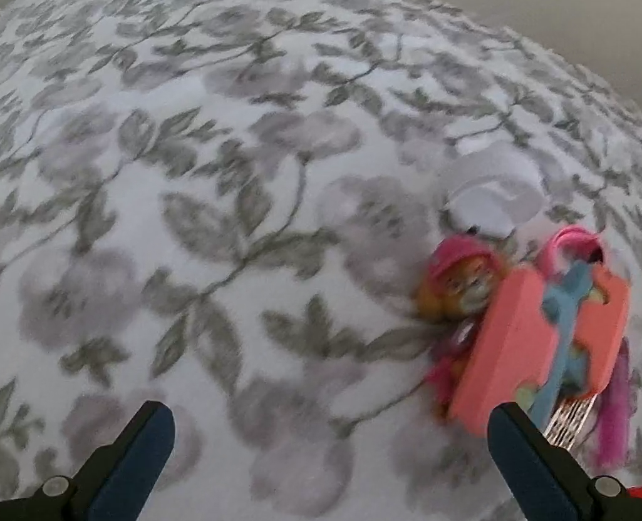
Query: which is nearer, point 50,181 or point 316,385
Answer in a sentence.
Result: Point 316,385 is closer.
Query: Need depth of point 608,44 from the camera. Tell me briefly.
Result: Depth: 365 millimetres.
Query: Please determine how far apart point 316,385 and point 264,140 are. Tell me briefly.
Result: About 150 millimetres.
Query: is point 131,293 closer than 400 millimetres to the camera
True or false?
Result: true
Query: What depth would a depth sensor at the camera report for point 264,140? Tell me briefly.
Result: About 229 millimetres.
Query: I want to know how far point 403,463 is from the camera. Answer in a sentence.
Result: Its depth is about 147 millimetres.
